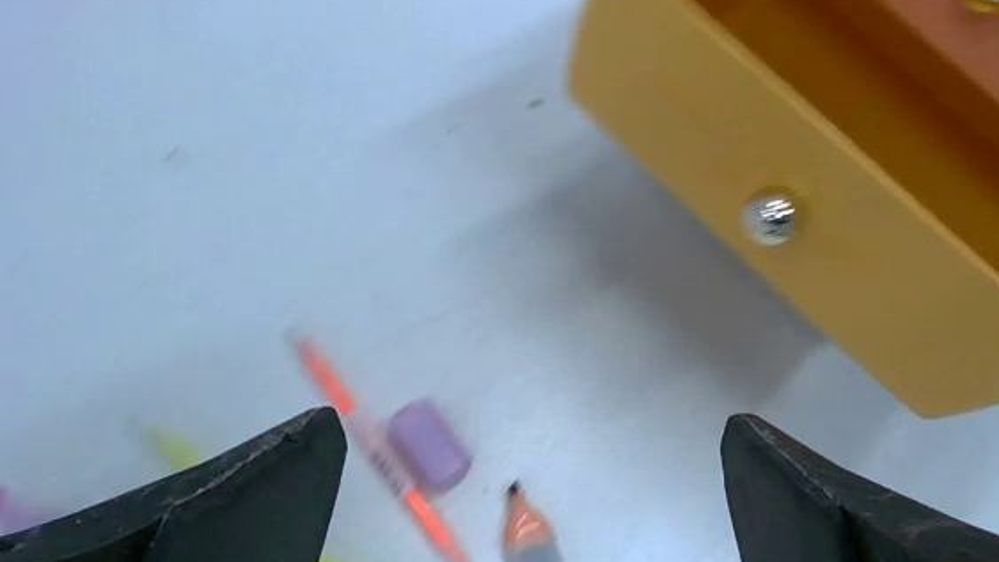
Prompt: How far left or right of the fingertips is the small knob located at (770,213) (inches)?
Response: Right: 3.3 in.

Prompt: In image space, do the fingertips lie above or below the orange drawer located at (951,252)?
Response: Below.

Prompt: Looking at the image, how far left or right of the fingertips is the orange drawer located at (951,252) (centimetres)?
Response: Right: 13.8 cm.

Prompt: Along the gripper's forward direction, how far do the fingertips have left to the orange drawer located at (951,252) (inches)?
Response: 3.6 in.

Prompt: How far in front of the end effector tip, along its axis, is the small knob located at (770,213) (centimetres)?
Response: 12.1 cm.

